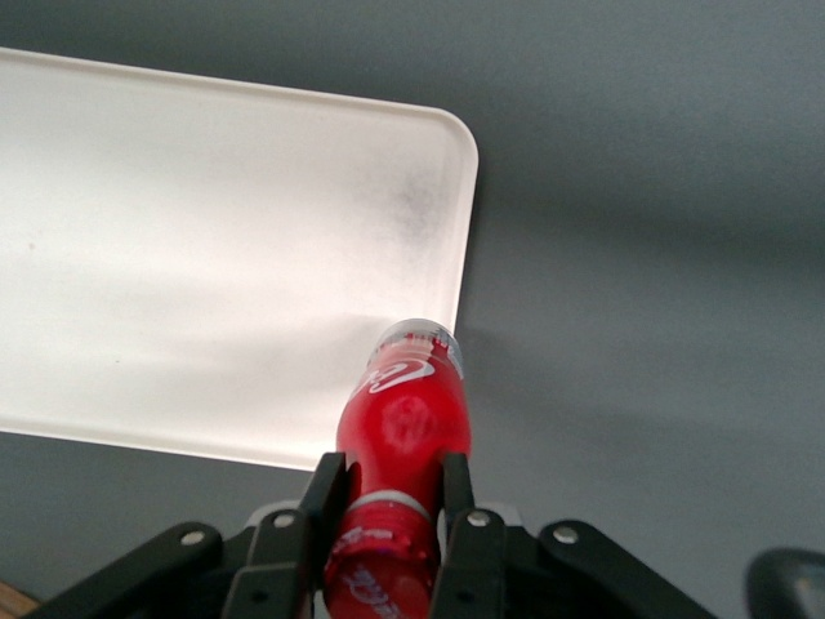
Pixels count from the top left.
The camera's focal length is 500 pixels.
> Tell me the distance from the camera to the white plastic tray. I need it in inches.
14.0 inches.
